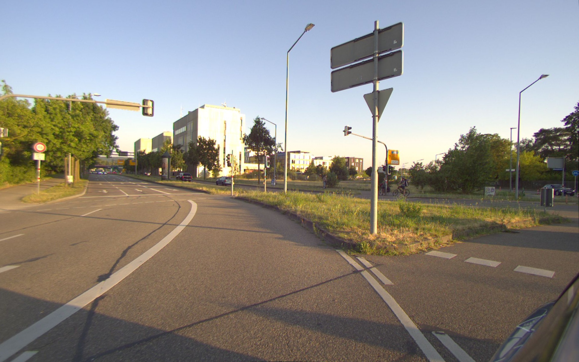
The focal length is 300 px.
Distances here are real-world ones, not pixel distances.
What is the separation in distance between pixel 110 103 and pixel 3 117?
12.3 meters

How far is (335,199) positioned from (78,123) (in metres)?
25.8

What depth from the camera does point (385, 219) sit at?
923cm

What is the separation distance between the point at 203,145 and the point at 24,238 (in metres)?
69.0

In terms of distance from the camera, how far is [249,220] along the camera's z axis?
1027 cm

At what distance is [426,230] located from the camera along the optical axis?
7.48 metres

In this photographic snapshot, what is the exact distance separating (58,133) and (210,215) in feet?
79.2

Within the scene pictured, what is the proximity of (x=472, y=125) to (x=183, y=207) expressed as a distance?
3443cm

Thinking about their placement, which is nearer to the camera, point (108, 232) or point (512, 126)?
point (108, 232)

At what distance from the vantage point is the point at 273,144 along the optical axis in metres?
50.3

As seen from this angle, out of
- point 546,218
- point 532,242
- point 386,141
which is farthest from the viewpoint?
point 386,141

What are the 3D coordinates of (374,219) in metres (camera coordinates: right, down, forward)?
(2.63, 1.20, 8.81)

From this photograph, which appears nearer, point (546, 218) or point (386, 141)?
point (546, 218)

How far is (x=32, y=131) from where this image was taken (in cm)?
2484

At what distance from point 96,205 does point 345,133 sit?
19471 mm

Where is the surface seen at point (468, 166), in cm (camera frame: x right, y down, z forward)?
(2167, -119, 3552)

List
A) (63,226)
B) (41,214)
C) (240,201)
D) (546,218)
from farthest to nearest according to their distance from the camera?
(240,201)
(41,214)
(546,218)
(63,226)

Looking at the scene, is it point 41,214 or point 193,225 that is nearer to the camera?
point 193,225

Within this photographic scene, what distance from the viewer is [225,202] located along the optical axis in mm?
17183

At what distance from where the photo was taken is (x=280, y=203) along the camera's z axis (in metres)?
14.1

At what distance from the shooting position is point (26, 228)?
29.2 ft

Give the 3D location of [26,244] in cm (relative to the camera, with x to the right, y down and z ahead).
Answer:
(-585, 147, 677)

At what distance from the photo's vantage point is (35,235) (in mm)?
7906
